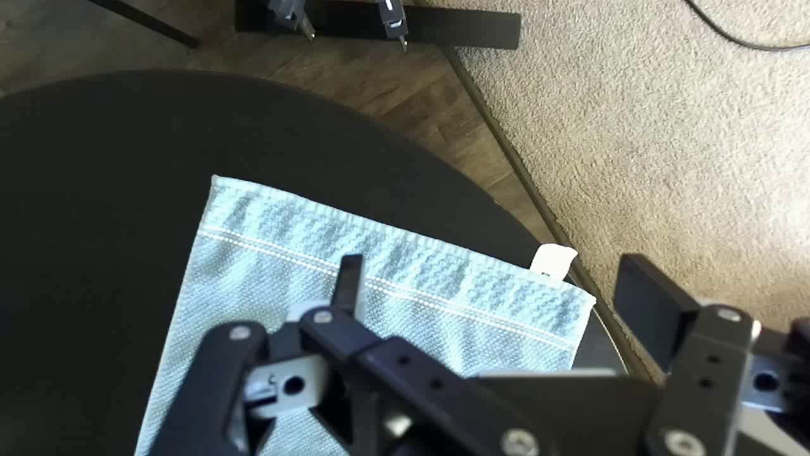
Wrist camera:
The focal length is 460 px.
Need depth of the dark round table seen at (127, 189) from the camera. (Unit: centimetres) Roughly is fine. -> 47 cm.
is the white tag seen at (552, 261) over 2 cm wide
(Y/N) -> Y.
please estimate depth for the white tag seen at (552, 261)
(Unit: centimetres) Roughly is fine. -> 47 cm.
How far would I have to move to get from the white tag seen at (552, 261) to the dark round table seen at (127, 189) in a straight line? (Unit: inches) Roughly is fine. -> 17 in.
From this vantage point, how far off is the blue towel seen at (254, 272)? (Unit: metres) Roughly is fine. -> 0.47 m.
